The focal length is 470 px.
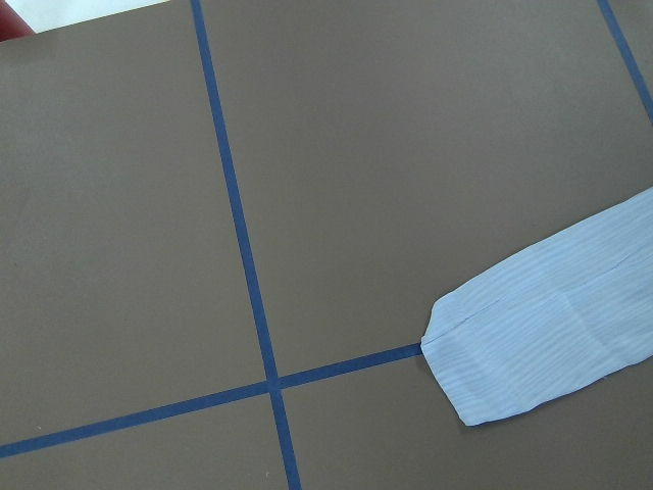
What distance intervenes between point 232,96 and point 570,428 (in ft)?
1.386

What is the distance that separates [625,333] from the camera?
39.9 centimetres

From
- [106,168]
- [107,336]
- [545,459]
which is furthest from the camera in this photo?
[106,168]

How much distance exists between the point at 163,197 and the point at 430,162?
0.250 metres

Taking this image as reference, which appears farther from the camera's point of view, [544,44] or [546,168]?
[544,44]

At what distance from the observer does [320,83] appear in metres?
0.464

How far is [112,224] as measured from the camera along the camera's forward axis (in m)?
0.439

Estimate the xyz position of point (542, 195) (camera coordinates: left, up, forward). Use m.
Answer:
(-0.195, 0.048, 0.431)

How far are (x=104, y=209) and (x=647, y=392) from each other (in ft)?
1.640

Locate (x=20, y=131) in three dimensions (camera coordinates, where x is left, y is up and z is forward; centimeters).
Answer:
(30.1, 11.5, 46.4)

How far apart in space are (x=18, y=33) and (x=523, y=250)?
60.0 centimetres

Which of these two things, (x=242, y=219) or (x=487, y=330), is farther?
(x=242, y=219)

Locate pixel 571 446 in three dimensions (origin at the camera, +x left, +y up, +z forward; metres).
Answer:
(-0.198, -0.161, 0.384)

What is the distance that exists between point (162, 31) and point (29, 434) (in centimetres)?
39.8

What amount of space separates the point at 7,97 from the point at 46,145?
71 mm

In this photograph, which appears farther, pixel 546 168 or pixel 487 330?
pixel 546 168

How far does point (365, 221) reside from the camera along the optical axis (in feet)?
1.416

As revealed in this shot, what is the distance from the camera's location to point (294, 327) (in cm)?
41.3

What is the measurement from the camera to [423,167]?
0.441 metres

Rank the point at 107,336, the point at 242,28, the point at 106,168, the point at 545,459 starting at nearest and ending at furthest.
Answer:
the point at 545,459 < the point at 107,336 < the point at 106,168 < the point at 242,28

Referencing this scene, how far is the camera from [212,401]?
0.402 metres

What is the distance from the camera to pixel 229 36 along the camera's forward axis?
0.479m

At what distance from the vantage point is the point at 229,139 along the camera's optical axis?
1.491ft
